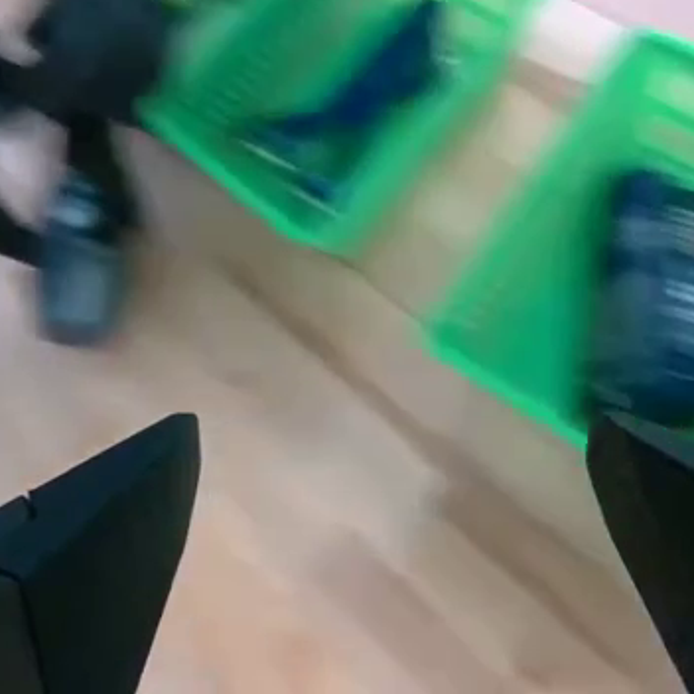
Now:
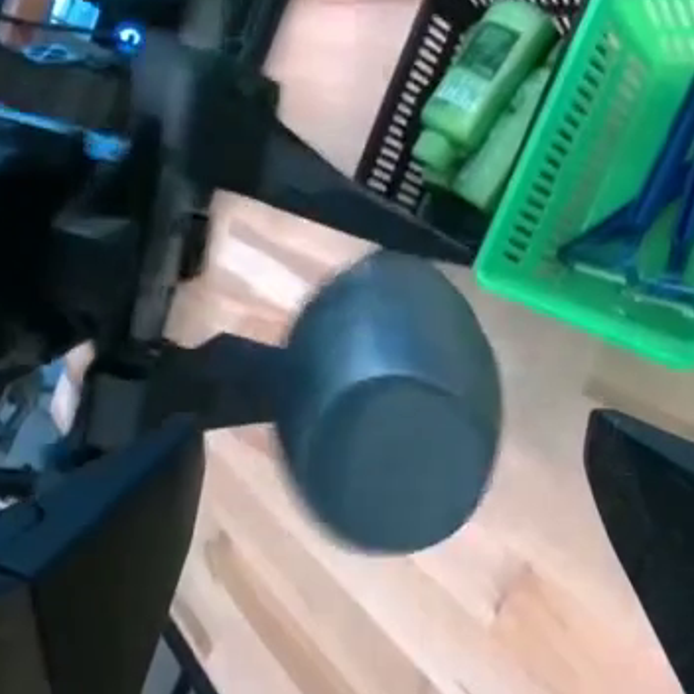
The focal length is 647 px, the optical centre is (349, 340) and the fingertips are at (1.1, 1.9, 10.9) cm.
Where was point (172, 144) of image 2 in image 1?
out of view
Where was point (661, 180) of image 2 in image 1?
[339, 93]
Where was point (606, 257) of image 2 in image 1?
[277, 142]
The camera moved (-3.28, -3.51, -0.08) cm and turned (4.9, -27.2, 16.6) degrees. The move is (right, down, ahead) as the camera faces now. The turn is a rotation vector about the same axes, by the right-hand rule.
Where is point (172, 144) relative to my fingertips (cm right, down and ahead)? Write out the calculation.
Match in image 1: out of view, so can't triangulate
Estimated depth: about 16.7 cm
Right of the camera = (x - centre x) * depth / focal length = (172 - 349) * 16.7 / 647 = -4.6 cm
Down from the camera = (y - centre y) * depth / focal length = (144 - 340) * 16.7 / 647 = -5.1 cm
Offset = (right, down, depth) - fingertips = (-4.6, -5.1, 16.7) - (1.1, 1.9, 10.9) = (-5.7, -7.0, 5.8) cm
Between the fingers? no
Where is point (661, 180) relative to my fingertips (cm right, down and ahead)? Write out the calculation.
Match in image 1: (339, 93)
Lens distortion: small
With the camera's turn undone = (339, 93) rotated by (-4.9, 27.2, -16.6) degrees = (589, 104)
Shift in y = 104 - 180 = -76 px
Pixels from centre = 104 - 340 = -236 px
Depth = (focal length * move down - pixels from centre * move ahead) / shift = (647 * (-3.51) - (-236) * (-0.08)) / (-76) = (-2270.97 - 18.88) / (-76) = -2289.85 / (-76) = 30.1 cm
Right of the camera: about 14.7 cm
Down from the camera: about -7.5 cm
Offset = (right, down, depth) - fingertips = (14.7, -7.5, 30.1) - (1.1, 1.9, 10.9) = (13.6, -9.4, 19.2) cm
Between the fingers? no
